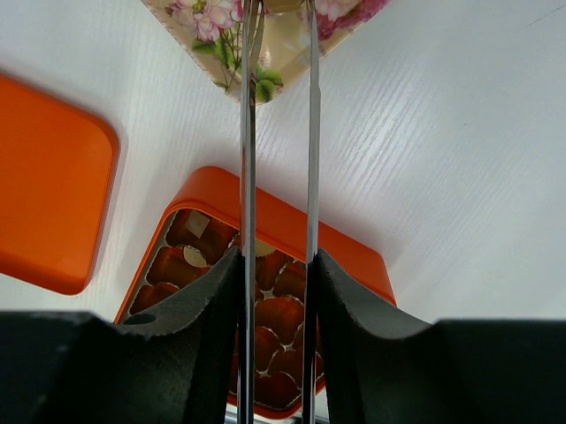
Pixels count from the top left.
Compared with panning right, does panning the camera left carry less or more chance of the lid blocking the middle of the view? More
Which side edge, left or right, could the lid reach with the shorter sideways trip? Left
